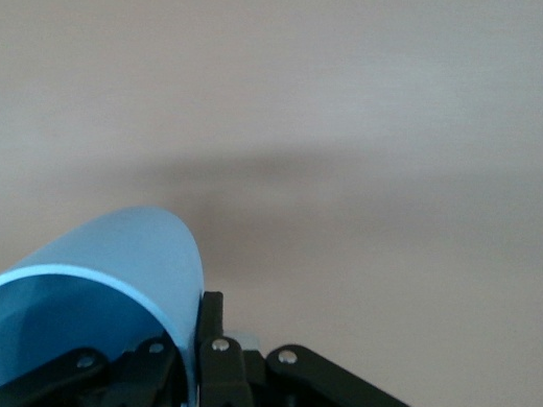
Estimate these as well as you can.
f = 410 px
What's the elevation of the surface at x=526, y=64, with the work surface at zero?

0.0 centimeters

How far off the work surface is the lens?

37.7 centimeters

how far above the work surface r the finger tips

22.6 centimeters

